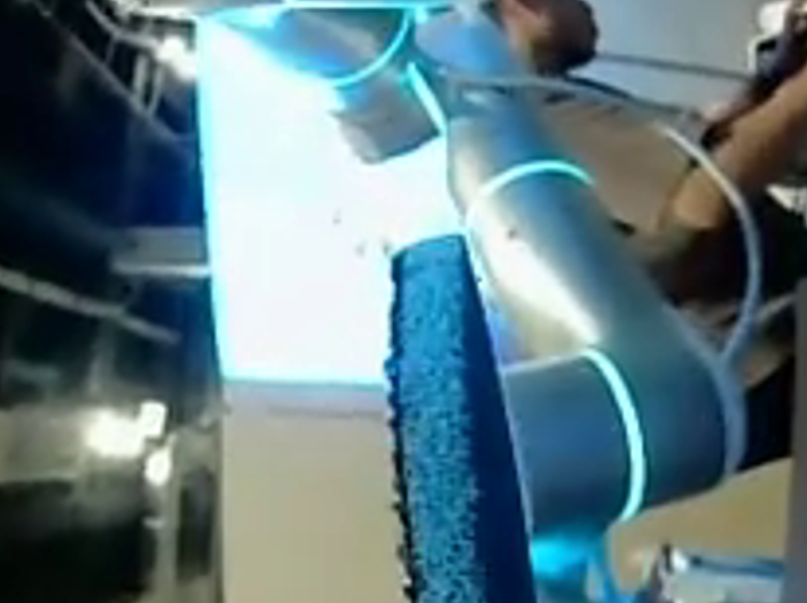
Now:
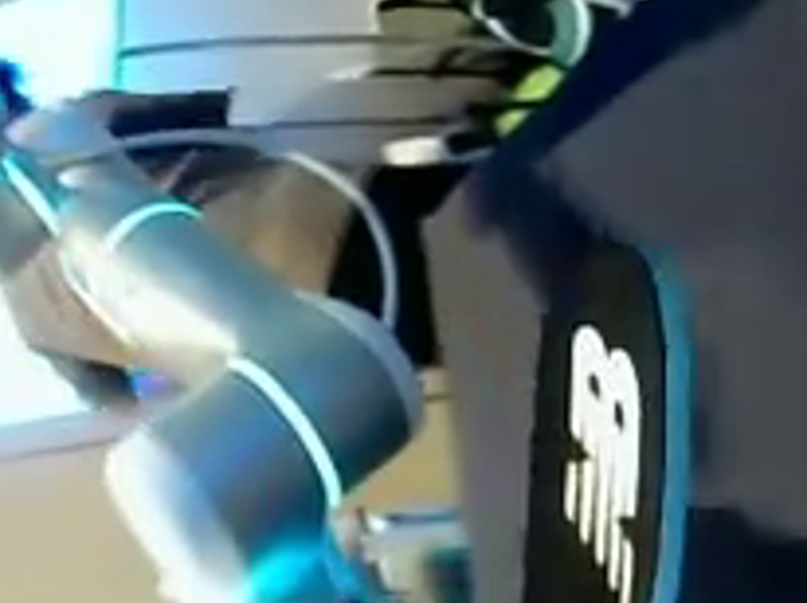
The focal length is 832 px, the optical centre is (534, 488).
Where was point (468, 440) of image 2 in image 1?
[801, 515]
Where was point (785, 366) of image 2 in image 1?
out of view
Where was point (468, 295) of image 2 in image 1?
out of view
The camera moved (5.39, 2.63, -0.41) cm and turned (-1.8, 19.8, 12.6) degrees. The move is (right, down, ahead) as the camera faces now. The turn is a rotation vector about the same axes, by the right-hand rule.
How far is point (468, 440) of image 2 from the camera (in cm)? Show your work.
In image 1: (801, 515)
Lens distortion: too large to triangulate
Estimated depth ≈ 96.8 cm
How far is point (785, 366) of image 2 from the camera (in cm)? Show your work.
In image 1: out of view, so can't triangulate
Estimated depth ≈ 45.6 cm
